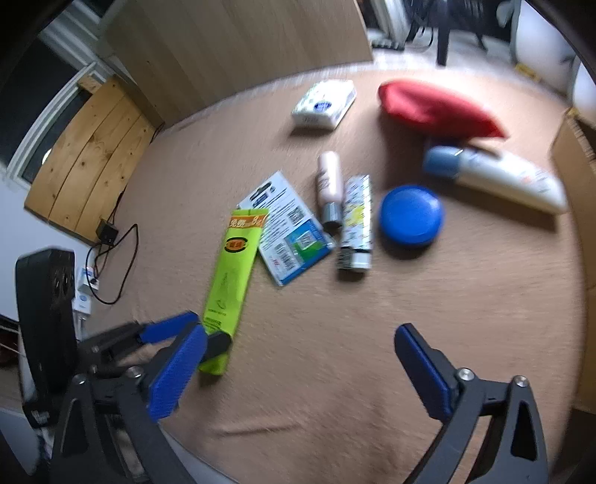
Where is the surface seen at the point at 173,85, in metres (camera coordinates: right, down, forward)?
(-0.305, -0.417, 0.380)

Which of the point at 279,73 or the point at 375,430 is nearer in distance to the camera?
the point at 375,430

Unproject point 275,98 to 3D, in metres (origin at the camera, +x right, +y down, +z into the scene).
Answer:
(-0.037, -0.252, 0.302)

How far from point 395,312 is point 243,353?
12.4 centimetres

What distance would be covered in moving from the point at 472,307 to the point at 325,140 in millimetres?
206

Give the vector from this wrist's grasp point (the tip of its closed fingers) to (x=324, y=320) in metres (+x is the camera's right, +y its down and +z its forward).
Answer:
(0.018, 0.010, 0.031)

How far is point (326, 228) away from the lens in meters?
0.180

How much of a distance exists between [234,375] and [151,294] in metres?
0.172

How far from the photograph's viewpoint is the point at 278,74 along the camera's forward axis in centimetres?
33.0

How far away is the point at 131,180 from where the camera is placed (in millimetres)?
460

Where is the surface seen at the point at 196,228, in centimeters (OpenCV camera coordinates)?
(-12.3, -3.3, 25.5)

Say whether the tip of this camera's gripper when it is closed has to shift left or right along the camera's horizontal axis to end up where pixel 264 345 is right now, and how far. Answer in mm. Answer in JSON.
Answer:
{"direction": "left", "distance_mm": 28}

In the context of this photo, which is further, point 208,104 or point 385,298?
point 208,104

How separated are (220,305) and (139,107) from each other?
2.181 feet

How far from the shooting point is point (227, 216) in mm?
239

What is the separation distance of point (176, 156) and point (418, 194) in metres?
0.422

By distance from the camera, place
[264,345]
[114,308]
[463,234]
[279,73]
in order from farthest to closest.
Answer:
1. [279,73]
2. [114,308]
3. [264,345]
4. [463,234]

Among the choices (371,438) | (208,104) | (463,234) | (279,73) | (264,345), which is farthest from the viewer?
(208,104)

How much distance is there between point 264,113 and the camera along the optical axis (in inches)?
11.51

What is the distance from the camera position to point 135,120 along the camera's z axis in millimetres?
446

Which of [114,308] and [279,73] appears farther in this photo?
[279,73]

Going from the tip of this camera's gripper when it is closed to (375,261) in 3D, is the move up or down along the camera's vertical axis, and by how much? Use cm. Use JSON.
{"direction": "up", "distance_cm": 3.3}

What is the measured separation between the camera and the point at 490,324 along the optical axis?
109 millimetres

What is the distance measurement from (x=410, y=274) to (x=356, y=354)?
67 millimetres

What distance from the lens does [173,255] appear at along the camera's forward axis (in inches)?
10.19

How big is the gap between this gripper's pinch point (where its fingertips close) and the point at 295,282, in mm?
52

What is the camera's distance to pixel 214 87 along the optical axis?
38.1cm
